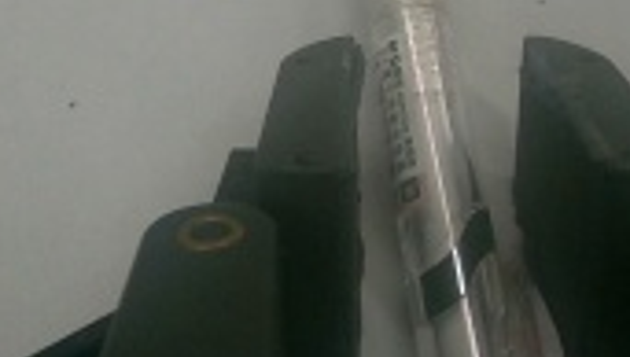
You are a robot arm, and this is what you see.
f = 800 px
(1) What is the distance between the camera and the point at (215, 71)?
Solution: approximately 12.0 cm
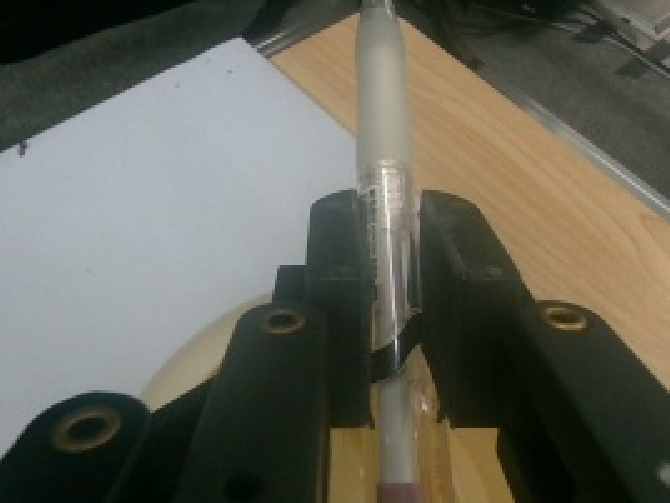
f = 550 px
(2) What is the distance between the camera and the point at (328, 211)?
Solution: approximately 10.0 cm
